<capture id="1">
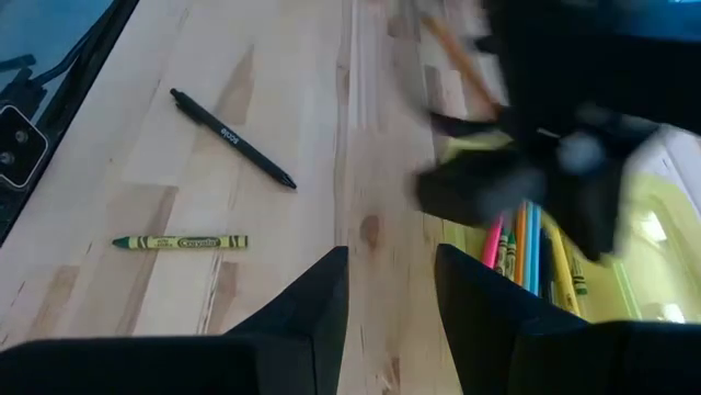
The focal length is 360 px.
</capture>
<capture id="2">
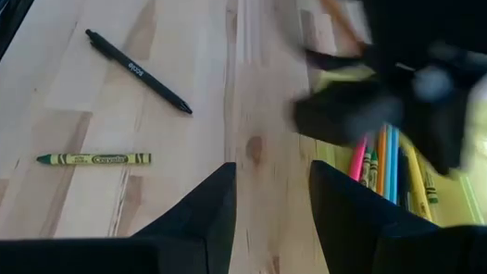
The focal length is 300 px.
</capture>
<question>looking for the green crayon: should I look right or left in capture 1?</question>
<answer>left</answer>
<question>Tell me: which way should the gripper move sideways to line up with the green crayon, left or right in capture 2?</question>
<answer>left</answer>
